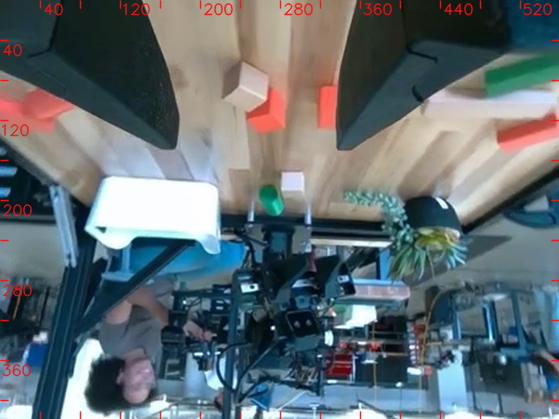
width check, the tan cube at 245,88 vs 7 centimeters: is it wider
No.
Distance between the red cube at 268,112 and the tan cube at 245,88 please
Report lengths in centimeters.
4.0
